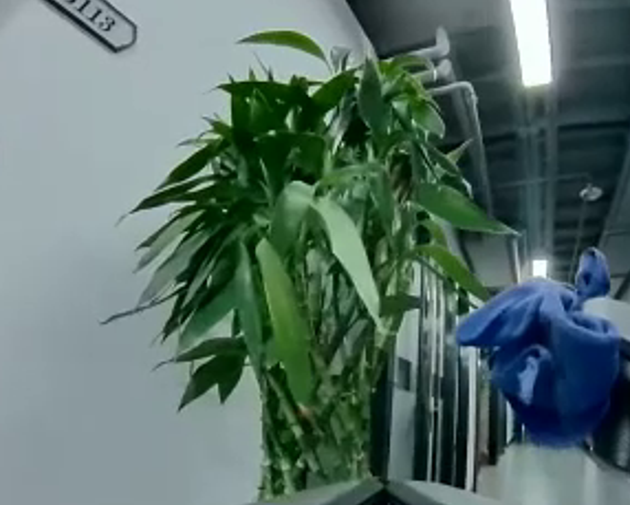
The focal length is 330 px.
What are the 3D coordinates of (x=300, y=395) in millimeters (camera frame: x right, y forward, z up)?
(-17, 302, -137)

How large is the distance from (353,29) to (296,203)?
2.06m

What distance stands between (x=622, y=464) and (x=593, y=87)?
2839 millimetres

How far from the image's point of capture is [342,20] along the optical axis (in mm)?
1795

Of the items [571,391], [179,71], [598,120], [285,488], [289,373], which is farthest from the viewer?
[598,120]

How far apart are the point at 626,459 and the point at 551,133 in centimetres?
292.9

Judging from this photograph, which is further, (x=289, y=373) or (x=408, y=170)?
(x=408, y=170)

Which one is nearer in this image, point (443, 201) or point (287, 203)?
point (287, 203)

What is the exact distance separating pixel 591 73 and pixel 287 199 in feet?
8.88

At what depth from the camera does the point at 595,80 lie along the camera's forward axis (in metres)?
1.80

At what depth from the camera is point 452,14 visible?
181.6 cm

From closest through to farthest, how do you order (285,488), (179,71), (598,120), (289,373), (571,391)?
(571,391) < (289,373) < (285,488) < (179,71) < (598,120)

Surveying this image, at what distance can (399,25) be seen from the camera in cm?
198.5

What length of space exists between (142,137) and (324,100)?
18.08 inches

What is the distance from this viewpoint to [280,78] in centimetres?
122.4

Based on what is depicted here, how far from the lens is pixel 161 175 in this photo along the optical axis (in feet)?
2.54

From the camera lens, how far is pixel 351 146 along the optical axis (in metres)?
0.53

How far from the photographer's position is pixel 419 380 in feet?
7.09

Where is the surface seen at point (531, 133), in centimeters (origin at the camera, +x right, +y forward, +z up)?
(169.8, 233.9, 104.7)

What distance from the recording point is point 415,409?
6.736 ft

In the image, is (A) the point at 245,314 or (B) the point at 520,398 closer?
(B) the point at 520,398

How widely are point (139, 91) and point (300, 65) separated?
0.79m

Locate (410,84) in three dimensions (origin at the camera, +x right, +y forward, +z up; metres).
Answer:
(0.144, 0.511, 0.276)
